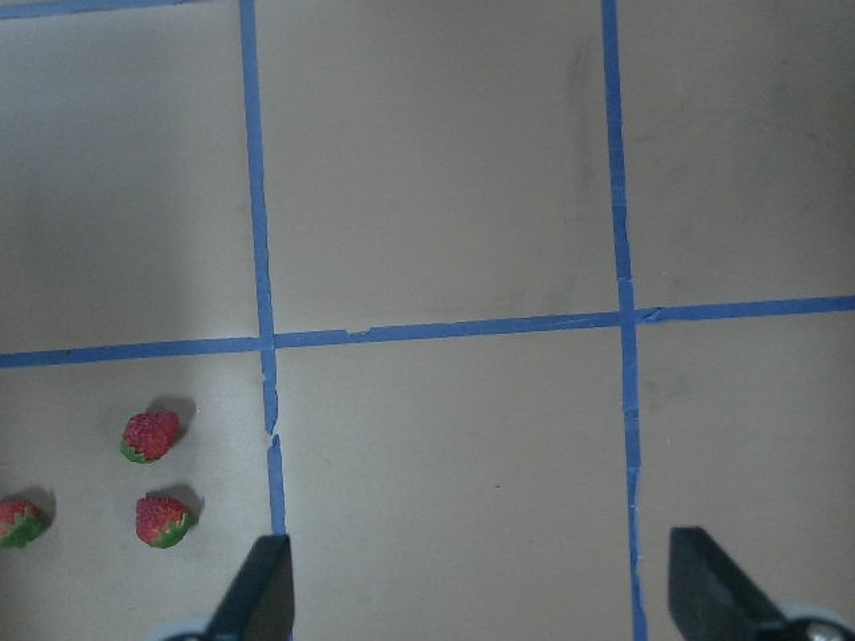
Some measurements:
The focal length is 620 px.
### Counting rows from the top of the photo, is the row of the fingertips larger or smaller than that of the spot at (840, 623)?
The row number is smaller for the fingertips.

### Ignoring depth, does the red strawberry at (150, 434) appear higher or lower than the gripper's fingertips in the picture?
The red strawberry at (150, 434) is higher in the picture.

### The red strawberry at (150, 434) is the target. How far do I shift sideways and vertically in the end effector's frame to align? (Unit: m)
You'd move 0.192 meters to the left and 0.038 meters down.

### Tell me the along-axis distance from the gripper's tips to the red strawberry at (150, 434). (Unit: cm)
Close to 22.9 centimeters.

